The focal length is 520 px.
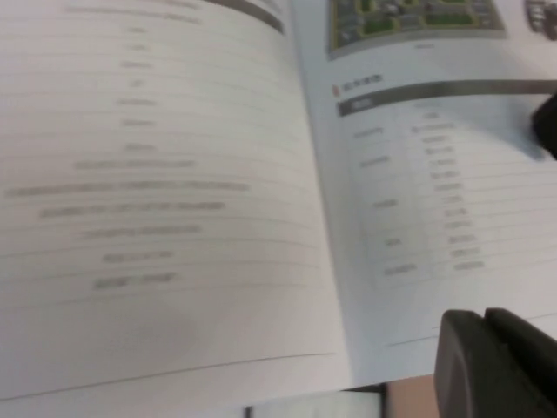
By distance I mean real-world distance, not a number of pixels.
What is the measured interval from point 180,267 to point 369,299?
80 mm

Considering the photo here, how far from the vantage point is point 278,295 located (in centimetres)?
20.4

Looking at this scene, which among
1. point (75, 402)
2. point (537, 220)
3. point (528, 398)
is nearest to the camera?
point (528, 398)

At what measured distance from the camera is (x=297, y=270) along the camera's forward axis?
0.697 ft

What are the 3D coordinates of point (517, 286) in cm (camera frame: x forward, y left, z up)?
(22.4, -10.2, -3.0)

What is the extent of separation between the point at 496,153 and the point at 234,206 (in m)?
0.129

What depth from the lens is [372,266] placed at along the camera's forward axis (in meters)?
0.224

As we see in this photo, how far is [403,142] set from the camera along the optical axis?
0.246 meters

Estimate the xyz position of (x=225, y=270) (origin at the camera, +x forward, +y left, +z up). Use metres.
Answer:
(0.200, 0.019, -0.021)

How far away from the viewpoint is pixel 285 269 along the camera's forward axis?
21.0 cm

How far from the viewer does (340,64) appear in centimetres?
26.7

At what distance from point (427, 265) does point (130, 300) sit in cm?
12.2

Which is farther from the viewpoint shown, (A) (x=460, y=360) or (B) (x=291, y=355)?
(B) (x=291, y=355)

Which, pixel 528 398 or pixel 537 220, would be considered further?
pixel 537 220

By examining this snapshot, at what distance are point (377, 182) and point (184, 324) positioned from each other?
0.109 metres

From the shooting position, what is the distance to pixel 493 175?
0.799ft

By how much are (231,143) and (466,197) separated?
0.353ft

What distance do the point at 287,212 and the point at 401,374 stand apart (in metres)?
0.079

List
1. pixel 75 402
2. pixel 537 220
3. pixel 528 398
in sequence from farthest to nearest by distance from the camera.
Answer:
pixel 537 220 > pixel 75 402 > pixel 528 398

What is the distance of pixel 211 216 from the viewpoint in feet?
0.678

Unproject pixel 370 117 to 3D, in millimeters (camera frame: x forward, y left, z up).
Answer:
(253, -46, 48)

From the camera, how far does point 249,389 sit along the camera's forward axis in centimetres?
18.8

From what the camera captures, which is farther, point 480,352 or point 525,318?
point 525,318
